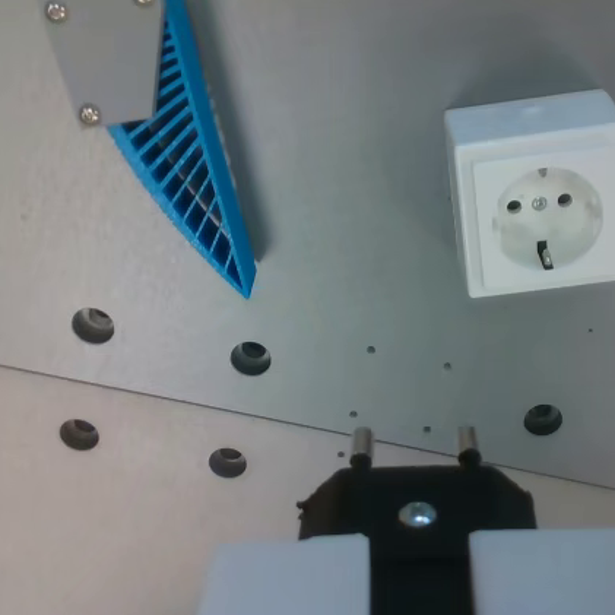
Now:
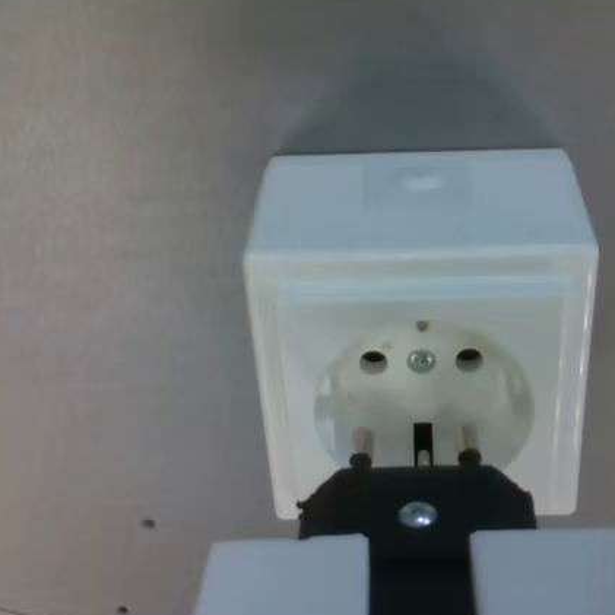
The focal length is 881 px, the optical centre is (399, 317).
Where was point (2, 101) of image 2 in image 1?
[303, 95]
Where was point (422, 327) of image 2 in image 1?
[543, 174]
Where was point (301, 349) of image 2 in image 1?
[484, 191]
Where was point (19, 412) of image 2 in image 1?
[300, 281]
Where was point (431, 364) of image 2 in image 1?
[544, 205]
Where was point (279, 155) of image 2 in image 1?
[449, 109]
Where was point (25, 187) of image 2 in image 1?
[312, 142]
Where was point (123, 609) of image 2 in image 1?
[354, 413]
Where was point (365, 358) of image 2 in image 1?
[509, 207]
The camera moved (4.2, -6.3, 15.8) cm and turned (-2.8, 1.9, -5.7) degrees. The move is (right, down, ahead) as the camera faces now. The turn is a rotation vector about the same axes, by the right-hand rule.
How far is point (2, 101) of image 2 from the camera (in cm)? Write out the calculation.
Match in image 1: (303, 95)
Lens distortion: small
With the camera's turn undone = (303, 95) rotated by (2.8, -1.9, 5.7) degrees = (297, 38)
Shift in x = 297 − 2 = 295 px
Pixels from centre = 297 − 399 = -102 px
Depth = (focal length × move right − pixels from centre × move ahead) / shift = (881 × 4.2 − (-102) × 15.8) / 295 = (3700.2 − (-1611.6)) / 295 = 5311.8 / 295 = 18.0 cm
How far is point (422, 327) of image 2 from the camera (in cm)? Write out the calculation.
Match in image 1: (543, 174)
Lens distortion: small
With the camera's turn undone = (543, 174) rotated by (2.8, -1.9, 5.7) degrees = (530, 144)
Shift in y = 144 − 327 = -183 px
Pixels from centre = 144 − 317 = -173 px
Depth = (focal length × move down − pixels from centre × move ahead) / shift = (881 × (-6.3) − (-173) × 15.8) / (-183) = (-5550.3 − (-2733.4)) / (-183) = -2816.9 / (-183) = 15.4 cm
